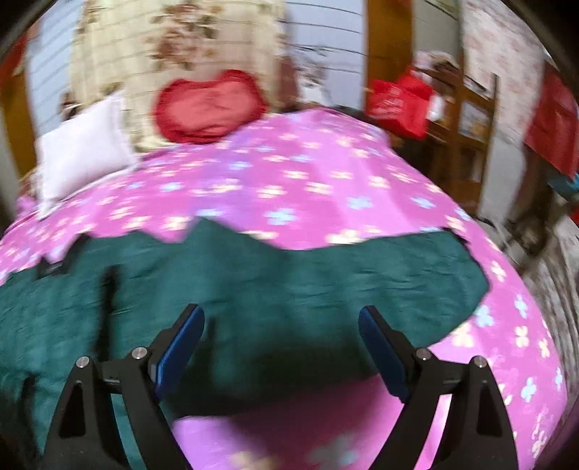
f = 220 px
How far back from the lens is the jacket located at <253, 282>? Answer in a sentence.
=> From the look of it, the jacket located at <253, 282> is 7.2 in from the camera.
what's the real distance the jacket located at <253, 282> to the spot at pixel <176, 213>
Answer in a sentence.
=> The direct distance between the jacket located at <253, 282> and the spot at pixel <176, 213> works out to 8.9 in.
Between the spot at pixel <381, 336> and the spot at pixel <284, 321>, which is nearer the lens? Answer in a sentence.
=> In the depth comparison of the spot at pixel <284, 321> and the spot at pixel <381, 336>, the closer one is the spot at pixel <381, 336>.
Give me the depth of the spot at pixel <176, 213>. Answer in a sentence.
=> Looking through the camera, the spot at pixel <176, 213> is about 13.0 in away.
How far away from the viewer does the spot at pixel <142, 262> sit? Answer in a sentence.
=> Seen from the camera, the spot at pixel <142, 262> lies at a depth of 8.3 in.
Which of the two, the spot at pixel <238, 214> or the spot at pixel <296, 303>, is further from the camera? Answer in a sentence.
=> Between the spot at pixel <238, 214> and the spot at pixel <296, 303>, the more distant from the lens is the spot at pixel <238, 214>.
Please report the distance between the lens and the spot at pixel <397, 295>. Answer in a sentence.
=> The distance from the camera to the spot at pixel <397, 295> is 7.4 in.
The spot at pixel <284, 321> from the spot at pixel <381, 336>, distance? Answer in a sentence.
=> A string stretched from the spot at pixel <284, 321> to the spot at pixel <381, 336> would measure 3.7 in.
